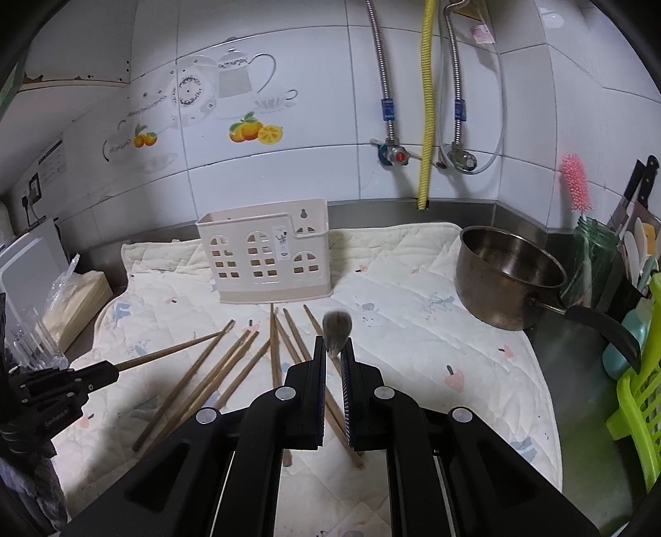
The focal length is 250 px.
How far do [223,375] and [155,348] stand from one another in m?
0.144

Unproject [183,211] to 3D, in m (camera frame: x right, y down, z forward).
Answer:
(-0.304, -0.145, 0.453)

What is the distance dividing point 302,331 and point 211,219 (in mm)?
234

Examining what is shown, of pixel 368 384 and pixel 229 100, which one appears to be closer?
pixel 368 384

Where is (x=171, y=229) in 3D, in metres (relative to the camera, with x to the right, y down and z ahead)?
(-0.325, -0.105, 0.442)

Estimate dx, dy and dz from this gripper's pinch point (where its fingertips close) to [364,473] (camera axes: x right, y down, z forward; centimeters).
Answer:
(2.9, 12.9, 4.3)

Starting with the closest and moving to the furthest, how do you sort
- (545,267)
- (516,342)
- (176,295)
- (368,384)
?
(368,384), (516,342), (545,267), (176,295)

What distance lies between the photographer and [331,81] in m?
0.345

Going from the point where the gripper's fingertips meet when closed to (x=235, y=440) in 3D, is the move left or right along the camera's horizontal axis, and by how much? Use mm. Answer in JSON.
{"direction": "left", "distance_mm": 28}

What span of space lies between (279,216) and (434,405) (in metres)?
0.292

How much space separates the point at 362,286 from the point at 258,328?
0.588 ft

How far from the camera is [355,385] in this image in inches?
3.19

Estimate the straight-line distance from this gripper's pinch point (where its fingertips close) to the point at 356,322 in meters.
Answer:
0.219

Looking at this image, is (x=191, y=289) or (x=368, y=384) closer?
(x=368, y=384)

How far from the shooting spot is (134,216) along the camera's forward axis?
1.453 feet

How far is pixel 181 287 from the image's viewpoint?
1.474ft

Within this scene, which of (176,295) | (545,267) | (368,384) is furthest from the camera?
(176,295)

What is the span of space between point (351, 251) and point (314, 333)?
7.68 inches

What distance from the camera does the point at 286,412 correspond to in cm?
6.8

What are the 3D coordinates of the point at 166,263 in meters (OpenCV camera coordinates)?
(-0.340, -0.037, 0.451)

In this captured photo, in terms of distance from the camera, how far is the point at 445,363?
0.266 meters

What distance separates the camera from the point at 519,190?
15.35 inches

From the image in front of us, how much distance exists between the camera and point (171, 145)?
0.378 m

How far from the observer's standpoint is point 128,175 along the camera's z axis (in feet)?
1.285

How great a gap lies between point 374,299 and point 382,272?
0.081 m

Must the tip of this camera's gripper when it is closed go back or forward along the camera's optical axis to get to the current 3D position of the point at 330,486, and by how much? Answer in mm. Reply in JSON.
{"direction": "forward", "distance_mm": 35}

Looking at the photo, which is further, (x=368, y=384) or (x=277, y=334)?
(x=277, y=334)
